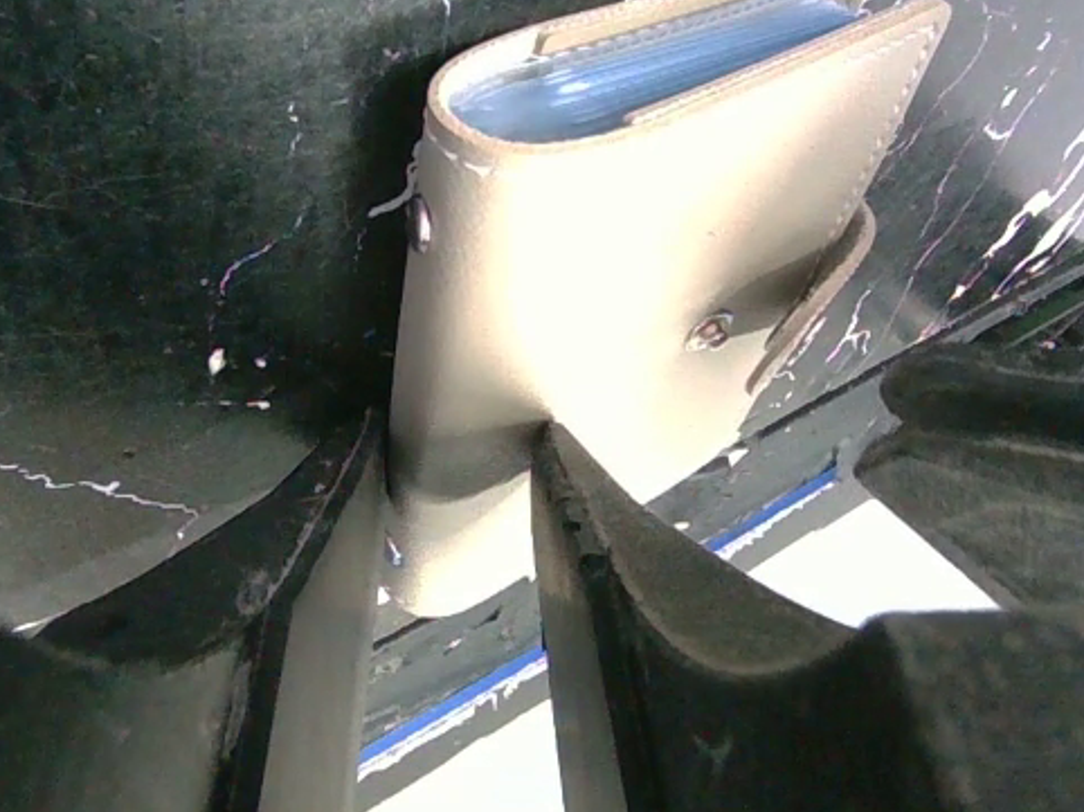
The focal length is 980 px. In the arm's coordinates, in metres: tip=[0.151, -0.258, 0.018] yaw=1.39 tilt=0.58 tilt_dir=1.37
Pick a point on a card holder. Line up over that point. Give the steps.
Card holder: pixel (657, 136)
Spot straight below the gripper: (448, 424)
Offset right in the image ≈ 0.019 m
Offset up in the image ≈ 0.059 m
Image right, in the arm's axes = (cos(yaw), sin(yaw)) = (cos(1.39), sin(1.39)) = (0.180, 0.984)
Image up, in the arm's axes = (-sin(yaw), cos(yaw)) = (-0.984, 0.180)
Move = offset right × image right + offset up × image up = 0.019 × (0.180, 0.984) + 0.059 × (-0.984, 0.180) = (-0.055, 0.029) m
New position = tip + move = (0.151, -0.258) + (-0.055, 0.029) = (0.096, -0.229) m
Length of the move = √((-0.055)² + 0.029²) = 0.062 m
Already lined up (within 0.02 m)? 0.062 ≥ 0.02, so no
